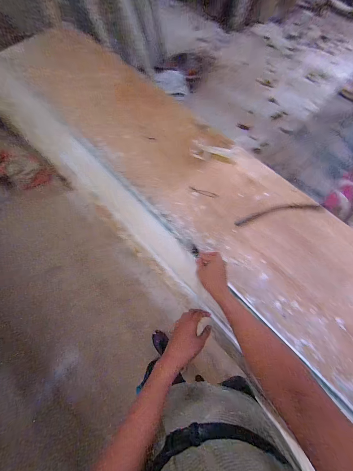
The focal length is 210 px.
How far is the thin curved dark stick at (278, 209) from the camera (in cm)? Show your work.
Edge pixels: (234, 223), (321, 205)
Actual span ≈ 32.9 cm
Apparent span = √((321 - 234)² + (223 - 205)²) = 89 px
Depth = focal length · actual span / apparent span = 210 · 32.9 / 89 = 77.6 cm
